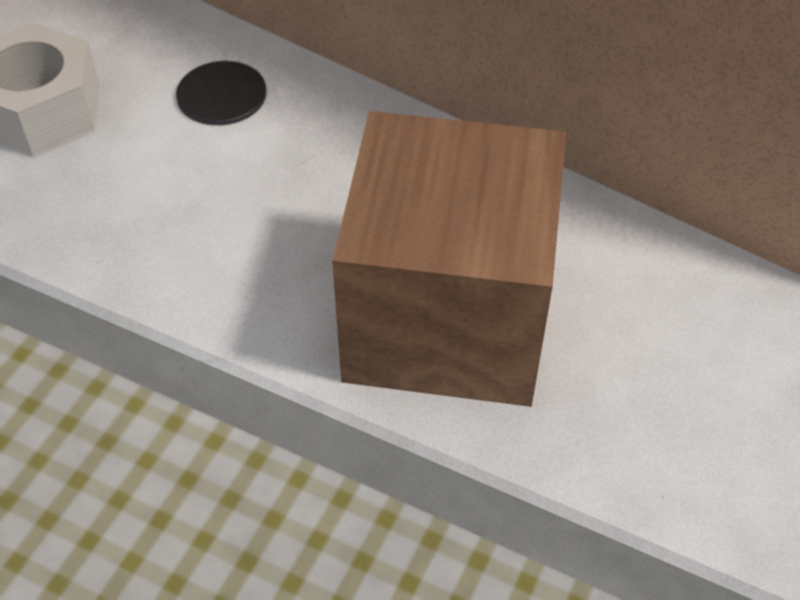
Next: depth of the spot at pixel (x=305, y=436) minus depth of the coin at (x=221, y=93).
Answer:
-4.8 centimeters
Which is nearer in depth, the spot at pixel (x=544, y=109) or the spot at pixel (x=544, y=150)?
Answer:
The spot at pixel (x=544, y=150)
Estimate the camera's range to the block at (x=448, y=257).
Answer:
22.9 centimeters
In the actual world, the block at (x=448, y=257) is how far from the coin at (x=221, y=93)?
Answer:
12.3 centimeters
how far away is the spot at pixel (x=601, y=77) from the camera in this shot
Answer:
27.7 centimeters
